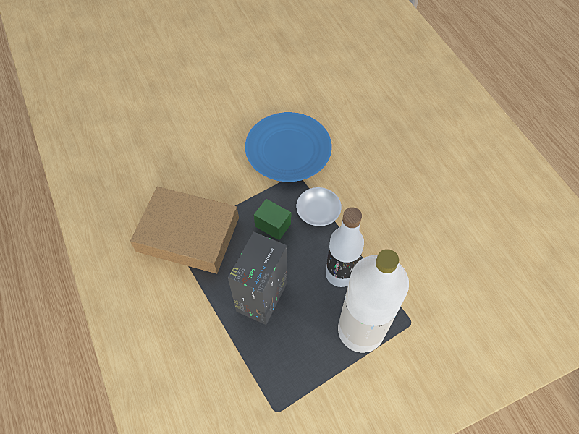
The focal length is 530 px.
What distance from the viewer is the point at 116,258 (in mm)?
1075

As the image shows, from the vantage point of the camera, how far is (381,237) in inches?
43.27

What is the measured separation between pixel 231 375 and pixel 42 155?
0.669 m

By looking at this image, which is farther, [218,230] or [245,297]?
[218,230]

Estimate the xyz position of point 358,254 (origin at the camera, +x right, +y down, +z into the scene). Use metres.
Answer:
(0.121, 0.067, 0.934)

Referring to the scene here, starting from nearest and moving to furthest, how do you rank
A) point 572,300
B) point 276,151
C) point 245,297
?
point 245,297, point 572,300, point 276,151

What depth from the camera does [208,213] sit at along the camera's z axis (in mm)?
1070

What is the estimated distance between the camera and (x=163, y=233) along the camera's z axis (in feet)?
3.432

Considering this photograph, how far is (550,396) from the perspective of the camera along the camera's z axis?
1.809 metres

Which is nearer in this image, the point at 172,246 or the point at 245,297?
the point at 245,297

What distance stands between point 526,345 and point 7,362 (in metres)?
1.699

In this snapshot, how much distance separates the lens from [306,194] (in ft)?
3.707

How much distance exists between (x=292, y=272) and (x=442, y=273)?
0.300m

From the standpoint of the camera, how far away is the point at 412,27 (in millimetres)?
1410

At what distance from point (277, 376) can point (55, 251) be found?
1443 millimetres

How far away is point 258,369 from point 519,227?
613 mm

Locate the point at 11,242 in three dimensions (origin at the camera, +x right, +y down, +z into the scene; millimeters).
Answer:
(-1098, 101, 2098)

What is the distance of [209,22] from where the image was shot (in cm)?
142.1

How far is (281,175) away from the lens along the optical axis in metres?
1.158

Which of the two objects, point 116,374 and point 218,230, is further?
point 218,230

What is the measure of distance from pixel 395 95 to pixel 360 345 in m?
0.642

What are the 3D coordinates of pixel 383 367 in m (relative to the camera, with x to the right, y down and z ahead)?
(0.170, 0.274, 0.967)

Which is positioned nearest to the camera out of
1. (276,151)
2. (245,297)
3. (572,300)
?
(245,297)
